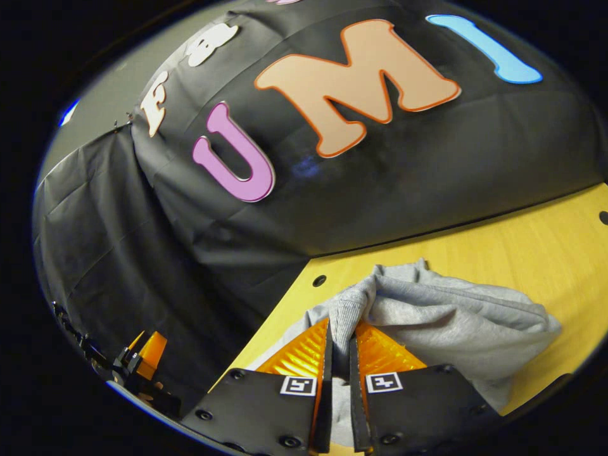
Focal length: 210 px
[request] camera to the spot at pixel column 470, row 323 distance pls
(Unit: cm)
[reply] Looks like 11.2 centimeters.
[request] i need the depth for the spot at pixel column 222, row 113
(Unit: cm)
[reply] The spot at pixel column 222, row 113 sits about 45.7 centimeters away.
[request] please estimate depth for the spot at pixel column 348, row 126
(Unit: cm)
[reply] 39.4 centimeters from the camera.
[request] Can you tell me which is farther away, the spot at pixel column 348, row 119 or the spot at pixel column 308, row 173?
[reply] It's the spot at pixel column 308, row 173.
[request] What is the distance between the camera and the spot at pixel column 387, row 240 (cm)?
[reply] The depth is 53.3 centimeters.
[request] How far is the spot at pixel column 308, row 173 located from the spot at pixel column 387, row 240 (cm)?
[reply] Around 30.0 centimeters, point to point.
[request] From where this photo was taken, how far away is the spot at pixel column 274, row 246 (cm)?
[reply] 72.5 centimeters, roughly.
